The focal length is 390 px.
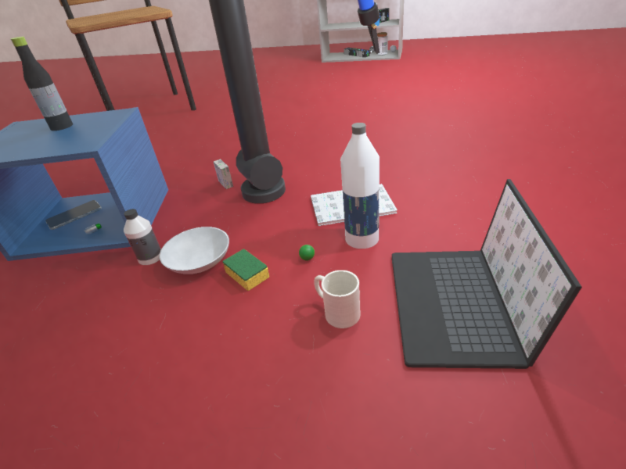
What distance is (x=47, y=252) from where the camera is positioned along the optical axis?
1099 millimetres

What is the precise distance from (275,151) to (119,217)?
0.620 m

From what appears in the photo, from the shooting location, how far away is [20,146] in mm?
1010

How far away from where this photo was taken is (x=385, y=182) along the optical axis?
1.253m

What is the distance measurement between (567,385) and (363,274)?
437mm

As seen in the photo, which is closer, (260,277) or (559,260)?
(559,260)

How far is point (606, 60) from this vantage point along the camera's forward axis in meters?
2.031

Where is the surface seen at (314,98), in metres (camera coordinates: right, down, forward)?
(0.010, -0.699, 2.003)

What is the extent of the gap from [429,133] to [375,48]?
439 millimetres

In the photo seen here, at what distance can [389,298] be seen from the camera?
85.0cm

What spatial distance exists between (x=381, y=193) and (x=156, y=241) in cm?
65.6

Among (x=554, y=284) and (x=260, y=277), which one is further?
(x=260, y=277)

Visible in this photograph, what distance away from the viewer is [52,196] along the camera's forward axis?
51.35 inches

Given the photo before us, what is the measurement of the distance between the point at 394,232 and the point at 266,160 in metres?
0.433

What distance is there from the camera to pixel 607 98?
1622 millimetres

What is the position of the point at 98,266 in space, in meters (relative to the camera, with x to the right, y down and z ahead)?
(-0.577, 0.087, 1.045)

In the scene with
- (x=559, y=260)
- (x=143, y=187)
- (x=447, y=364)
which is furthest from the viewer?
(x=143, y=187)

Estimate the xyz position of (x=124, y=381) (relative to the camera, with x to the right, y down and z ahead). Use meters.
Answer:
(-0.364, 0.282, 0.748)

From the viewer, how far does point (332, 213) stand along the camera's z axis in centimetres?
112.2

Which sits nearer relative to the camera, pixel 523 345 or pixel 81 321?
pixel 523 345

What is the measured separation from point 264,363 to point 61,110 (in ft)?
2.953

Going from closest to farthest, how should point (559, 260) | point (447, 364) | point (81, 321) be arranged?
1. point (559, 260)
2. point (447, 364)
3. point (81, 321)

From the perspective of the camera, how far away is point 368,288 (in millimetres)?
882
